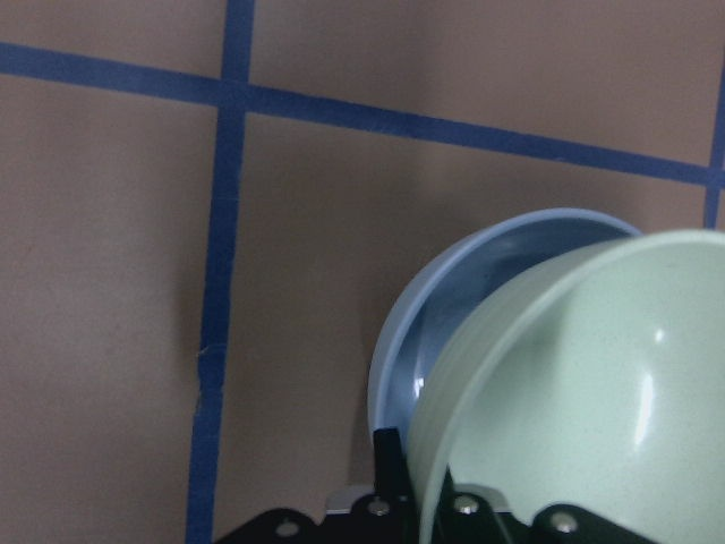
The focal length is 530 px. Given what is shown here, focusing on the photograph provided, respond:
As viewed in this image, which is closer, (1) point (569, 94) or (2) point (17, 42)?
(2) point (17, 42)

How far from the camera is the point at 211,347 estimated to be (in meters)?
0.20

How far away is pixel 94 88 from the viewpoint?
0.18m

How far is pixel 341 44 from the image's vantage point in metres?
0.20

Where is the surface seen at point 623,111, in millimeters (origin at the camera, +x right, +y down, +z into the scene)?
(121, -76, 246)

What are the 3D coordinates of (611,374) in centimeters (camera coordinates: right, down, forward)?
(7.6, 3.1, 16.2)

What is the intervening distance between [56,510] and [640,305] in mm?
207

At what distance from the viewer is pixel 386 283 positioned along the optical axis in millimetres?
216

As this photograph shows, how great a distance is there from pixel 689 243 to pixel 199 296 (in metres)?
0.16

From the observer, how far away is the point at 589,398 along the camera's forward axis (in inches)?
6.42

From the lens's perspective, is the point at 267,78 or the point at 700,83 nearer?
the point at 267,78

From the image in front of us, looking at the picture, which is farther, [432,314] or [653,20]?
[653,20]

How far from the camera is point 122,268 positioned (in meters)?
0.19

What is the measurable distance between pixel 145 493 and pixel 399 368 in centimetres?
10.6

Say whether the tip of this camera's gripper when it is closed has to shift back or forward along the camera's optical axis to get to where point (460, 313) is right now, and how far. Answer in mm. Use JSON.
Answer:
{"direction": "forward", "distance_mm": 43}

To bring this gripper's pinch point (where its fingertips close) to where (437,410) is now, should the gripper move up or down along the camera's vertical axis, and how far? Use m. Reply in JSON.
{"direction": "up", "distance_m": 0.024}

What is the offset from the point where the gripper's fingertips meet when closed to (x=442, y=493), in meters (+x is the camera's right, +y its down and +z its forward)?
(0.005, -0.008, -0.041)

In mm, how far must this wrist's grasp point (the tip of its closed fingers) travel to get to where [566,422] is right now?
52

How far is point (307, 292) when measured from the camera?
0.21 meters

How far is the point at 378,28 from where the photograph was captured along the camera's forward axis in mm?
206

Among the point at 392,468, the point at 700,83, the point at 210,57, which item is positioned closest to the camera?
the point at 392,468

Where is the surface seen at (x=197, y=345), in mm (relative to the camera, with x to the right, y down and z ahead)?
(-63, 27, 197)

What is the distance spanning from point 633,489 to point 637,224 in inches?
5.38

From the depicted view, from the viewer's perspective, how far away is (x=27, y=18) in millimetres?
170

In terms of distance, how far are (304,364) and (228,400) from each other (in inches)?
1.25

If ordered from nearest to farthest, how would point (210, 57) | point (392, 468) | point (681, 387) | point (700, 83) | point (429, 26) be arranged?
point (392, 468) < point (681, 387) < point (210, 57) < point (429, 26) < point (700, 83)
